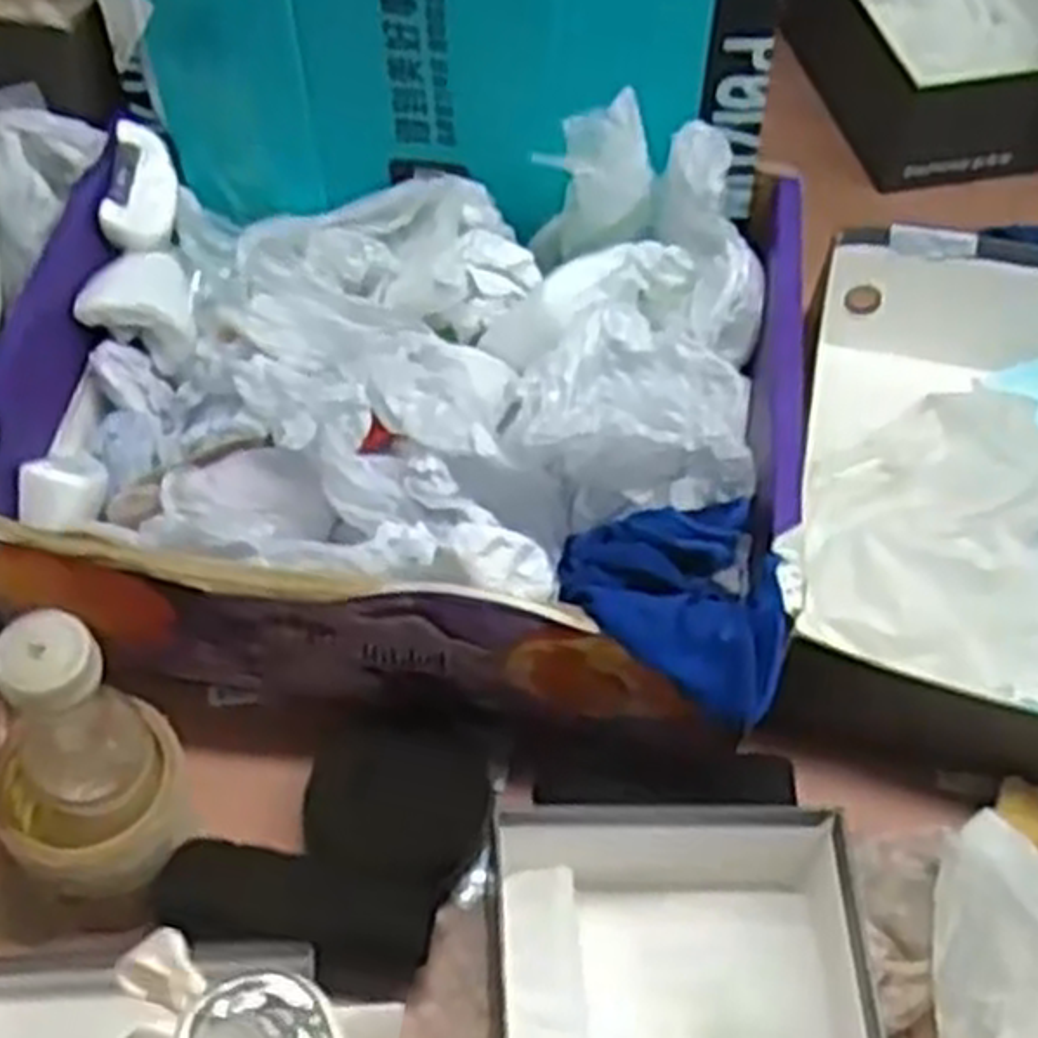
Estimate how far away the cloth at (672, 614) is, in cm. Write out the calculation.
Edges: (559, 596), (781, 596)
Actual size ≈ 9.9 cm
Apparent size = 781 - 559 = 222 px
Focal length ≈ 1320 px
Depth = focal length · actual size / apparent size = 1320 · 9.9 / 222 = 58.9 cm
